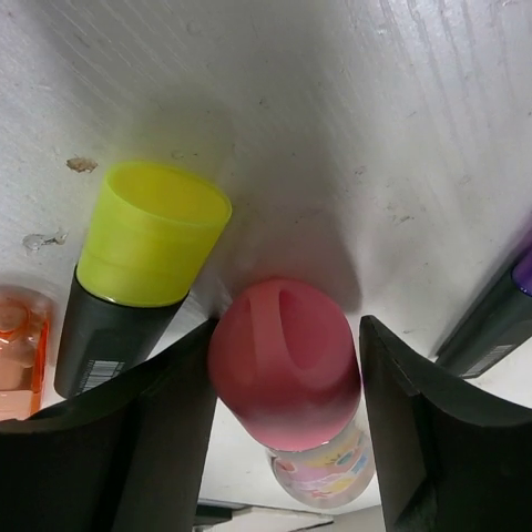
Suppose the pink-capped tube at (282,355) is dragged straight away from the yellow-capped black highlighter at (149,238). Which way does it move in the camera's view, right or left?
Answer: right
Suppose the photo is turned upside down. Does the yellow-capped black highlighter at (149,238) end up nearer the bottom than the pink-capped tube at (282,355)?
Answer: yes
If a robot told to pick up whichever of the pink-capped tube at (282,355) or the yellow-capped black highlighter at (149,238) is on the left grabbed the wrong one, which did it grab?
Answer: the pink-capped tube
